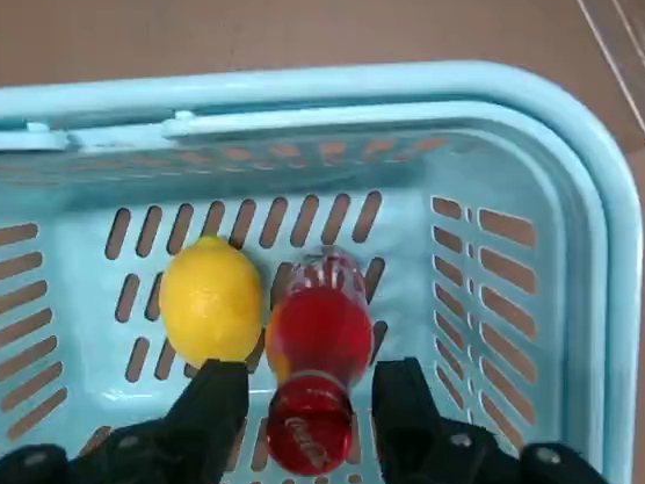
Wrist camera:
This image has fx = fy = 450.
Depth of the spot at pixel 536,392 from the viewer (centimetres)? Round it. It's roughly 18 cm from the lens.
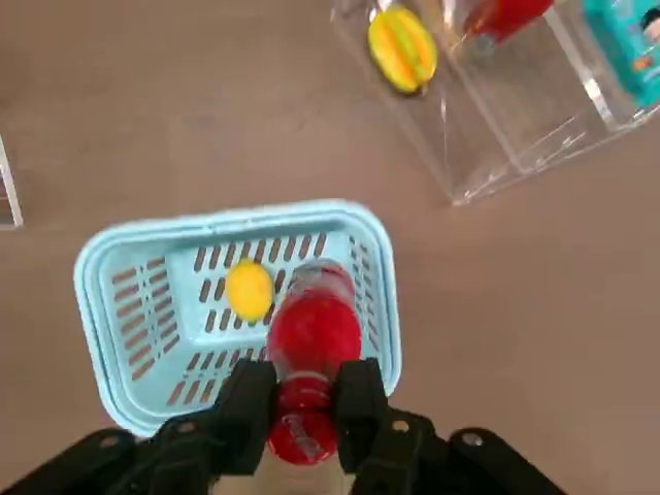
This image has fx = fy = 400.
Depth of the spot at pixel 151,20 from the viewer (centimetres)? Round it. It's roughly 53 cm from the lens.
